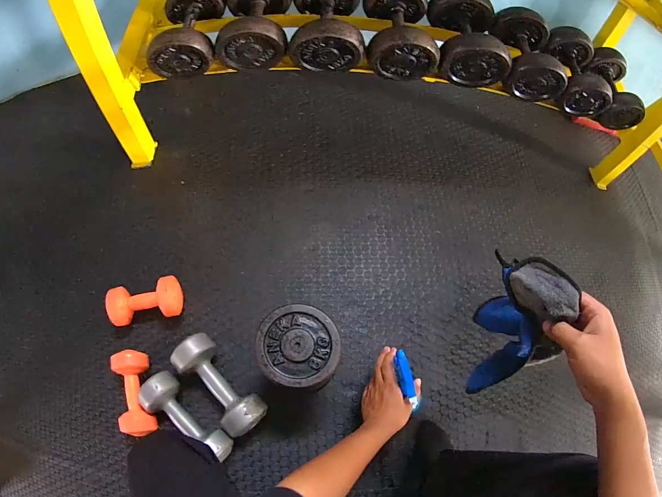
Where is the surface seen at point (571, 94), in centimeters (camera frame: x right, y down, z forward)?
(65.0, -43.9, 70.8)

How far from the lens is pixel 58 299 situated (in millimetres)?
681

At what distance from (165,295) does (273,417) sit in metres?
0.334

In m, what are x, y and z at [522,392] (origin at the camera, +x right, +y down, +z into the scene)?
(0.458, 0.335, 0.679)

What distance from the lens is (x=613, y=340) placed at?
0.794 feet

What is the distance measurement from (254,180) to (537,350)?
73.9 cm

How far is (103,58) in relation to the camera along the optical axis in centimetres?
54.1

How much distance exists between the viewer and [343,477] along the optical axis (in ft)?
1.280

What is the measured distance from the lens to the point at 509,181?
949 mm

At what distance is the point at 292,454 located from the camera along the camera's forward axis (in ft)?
1.981

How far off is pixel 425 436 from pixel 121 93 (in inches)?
41.06

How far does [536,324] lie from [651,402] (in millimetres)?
1035

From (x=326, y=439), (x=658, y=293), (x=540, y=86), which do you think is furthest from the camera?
(x=658, y=293)

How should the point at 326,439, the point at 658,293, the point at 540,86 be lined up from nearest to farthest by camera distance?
the point at 326,439, the point at 540,86, the point at 658,293

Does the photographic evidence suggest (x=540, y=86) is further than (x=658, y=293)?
No

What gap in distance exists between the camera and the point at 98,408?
596 mm

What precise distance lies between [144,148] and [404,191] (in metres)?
0.705

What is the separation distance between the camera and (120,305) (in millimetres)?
635

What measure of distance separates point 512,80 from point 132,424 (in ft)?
3.861

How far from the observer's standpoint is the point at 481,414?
0.661 metres

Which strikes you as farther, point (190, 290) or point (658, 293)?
point (658, 293)

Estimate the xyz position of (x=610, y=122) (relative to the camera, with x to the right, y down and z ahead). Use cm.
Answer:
(87.0, -42.3, 76.8)
